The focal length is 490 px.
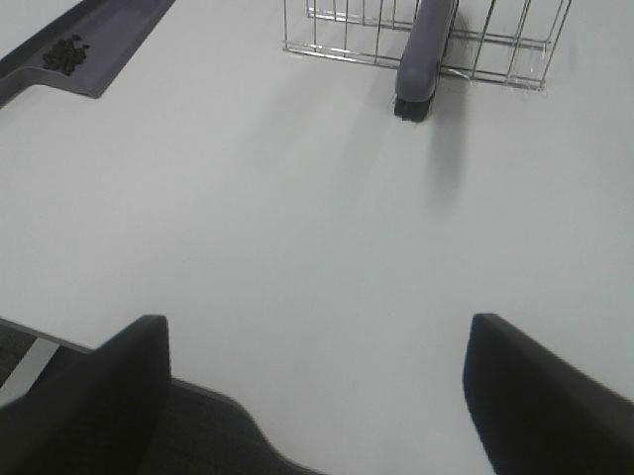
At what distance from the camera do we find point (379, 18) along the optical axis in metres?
0.59

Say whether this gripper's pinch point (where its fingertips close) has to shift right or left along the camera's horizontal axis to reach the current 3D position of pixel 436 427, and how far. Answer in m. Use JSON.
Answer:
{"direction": "right", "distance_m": 0.079}

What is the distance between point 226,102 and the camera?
1.775ft

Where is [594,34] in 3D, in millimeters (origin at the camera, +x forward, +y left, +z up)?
(609, -338, 227)

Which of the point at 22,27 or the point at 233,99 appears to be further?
the point at 22,27

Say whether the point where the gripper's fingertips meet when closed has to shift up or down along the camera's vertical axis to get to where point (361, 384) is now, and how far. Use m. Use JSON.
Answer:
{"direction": "down", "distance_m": 0.084}

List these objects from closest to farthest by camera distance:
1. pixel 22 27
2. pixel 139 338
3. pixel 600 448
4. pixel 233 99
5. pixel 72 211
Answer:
pixel 600 448 → pixel 139 338 → pixel 72 211 → pixel 233 99 → pixel 22 27

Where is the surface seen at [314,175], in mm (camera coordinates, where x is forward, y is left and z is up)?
(473, 3, 43)

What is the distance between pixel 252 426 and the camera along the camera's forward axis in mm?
333

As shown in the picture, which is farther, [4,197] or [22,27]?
[22,27]

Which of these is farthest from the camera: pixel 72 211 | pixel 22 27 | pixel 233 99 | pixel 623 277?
pixel 22 27

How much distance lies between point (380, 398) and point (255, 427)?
3.44 inches

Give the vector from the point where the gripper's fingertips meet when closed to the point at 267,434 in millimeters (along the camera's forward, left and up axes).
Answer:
(209, 33, -111)

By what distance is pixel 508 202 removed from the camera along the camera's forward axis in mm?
449

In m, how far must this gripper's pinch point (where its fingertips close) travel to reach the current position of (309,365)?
0.25

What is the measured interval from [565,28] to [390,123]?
0.28 meters

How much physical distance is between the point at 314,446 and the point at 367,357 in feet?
0.23

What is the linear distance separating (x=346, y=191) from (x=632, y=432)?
1.285ft

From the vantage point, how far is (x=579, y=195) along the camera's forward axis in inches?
17.82

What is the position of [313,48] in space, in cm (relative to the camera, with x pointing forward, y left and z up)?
(59.9, 0.4, 20.7)

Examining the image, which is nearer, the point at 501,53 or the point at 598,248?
the point at 598,248

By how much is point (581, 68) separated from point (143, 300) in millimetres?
525

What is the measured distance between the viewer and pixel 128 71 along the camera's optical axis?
0.57 meters

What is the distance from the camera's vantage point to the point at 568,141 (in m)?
0.50

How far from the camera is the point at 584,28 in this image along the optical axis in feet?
2.02

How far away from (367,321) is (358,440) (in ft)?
0.28

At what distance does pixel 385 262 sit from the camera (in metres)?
0.41
